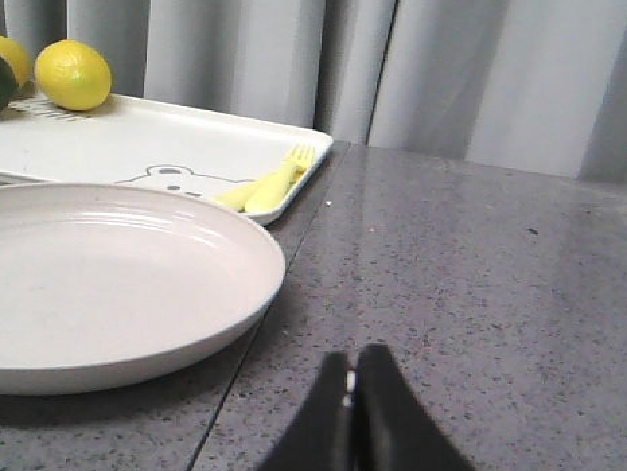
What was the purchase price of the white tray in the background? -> The price of the tray cannot be determined from the photo.
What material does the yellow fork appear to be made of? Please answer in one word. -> Plastic
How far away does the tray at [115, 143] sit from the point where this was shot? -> Roughly 0.591 m
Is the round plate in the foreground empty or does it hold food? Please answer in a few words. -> It appears empty.
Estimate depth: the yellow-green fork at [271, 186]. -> Roughly 0.498 m
